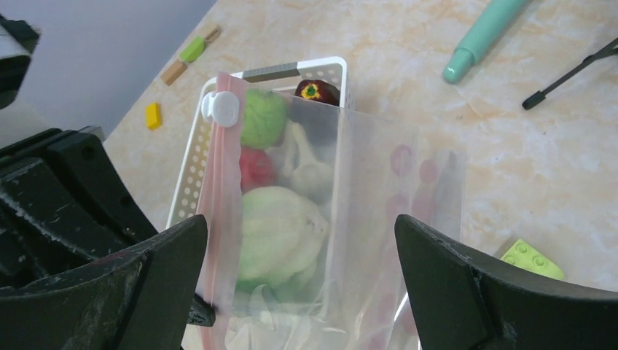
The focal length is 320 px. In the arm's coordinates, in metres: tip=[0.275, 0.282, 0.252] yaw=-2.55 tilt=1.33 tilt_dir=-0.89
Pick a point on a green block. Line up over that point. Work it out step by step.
Green block: pixel (522, 255)
Going straight down, the gripper lands at: (378, 282)
Gap right in the image ≈ 0.138 m
Gap up in the image ≈ 0.014 m
Image right, in the arm's axes = (cos(yaw), sin(yaw)) = (cos(-2.55), sin(-2.55)) = (-0.830, -0.558)
Image up, in the arm's axes = (-sin(yaw), cos(yaw)) = (0.558, -0.830)
Move = gap right * image right + gap up * image up = 0.138 * (-0.830, -0.558) + 0.014 * (0.558, -0.830) = (-0.107, -0.089) m
Goal = tip + move = (0.275, 0.282) + (-0.107, -0.089) = (0.168, 0.193) m
Length of the move = sqrt((-0.107)^2 + (-0.089)^2) = 0.139 m
Already lined up (within 0.02 m)? 0.139 >= 0.02, so no
